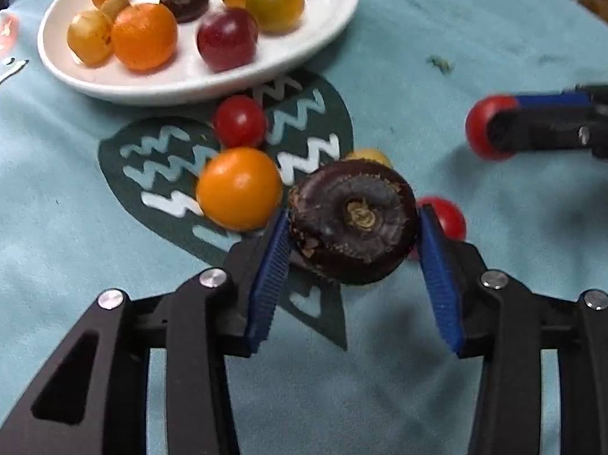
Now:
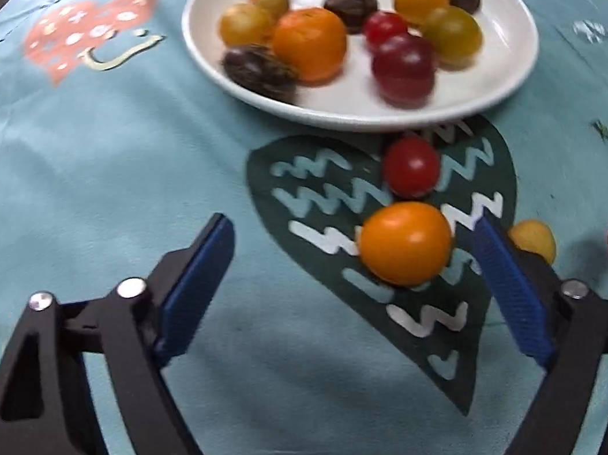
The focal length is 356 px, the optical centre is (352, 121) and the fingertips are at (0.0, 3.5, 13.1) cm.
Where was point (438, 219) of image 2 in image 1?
[263, 158]
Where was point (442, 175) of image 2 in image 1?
[275, 129]
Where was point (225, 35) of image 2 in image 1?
[72, 42]
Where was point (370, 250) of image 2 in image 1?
[206, 201]
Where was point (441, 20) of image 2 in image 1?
out of view
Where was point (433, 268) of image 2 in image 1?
[265, 205]
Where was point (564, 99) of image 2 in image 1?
[399, 43]
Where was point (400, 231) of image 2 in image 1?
[228, 175]
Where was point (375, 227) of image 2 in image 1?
[206, 178]
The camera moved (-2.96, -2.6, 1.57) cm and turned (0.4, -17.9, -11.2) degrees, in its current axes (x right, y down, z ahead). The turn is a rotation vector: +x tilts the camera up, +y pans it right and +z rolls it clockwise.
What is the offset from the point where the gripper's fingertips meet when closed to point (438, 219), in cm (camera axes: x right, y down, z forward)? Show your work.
In image 1: (263, 158)
Lens distortion: too large to triangulate
Estimated depth ≈ 13.7 cm
Right of the camera ≈ 3.5 cm
Down from the camera ≈ 4.0 cm
Offset = (right, down, depth) − fingertips = (3.5, 4.0, 13.7) − (0.0, 3.5, 13.1) = (3.5, 0.5, 0.6) cm
Between the fingers? maybe
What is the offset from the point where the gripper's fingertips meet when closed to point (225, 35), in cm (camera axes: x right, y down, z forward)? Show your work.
In image 1: (72, 42)
Lens distortion: too large to triangulate
Estimated depth ≈ 20.7 cm
Right of the camera ≈ -7.9 cm
Down from the camera ≈ -5.3 cm
Offset = (right, down, depth) − fingertips = (-7.9, -5.3, 20.7) − (0.0, 3.5, 13.1) = (-7.9, -8.8, 7.6) cm
Between the fingers? no
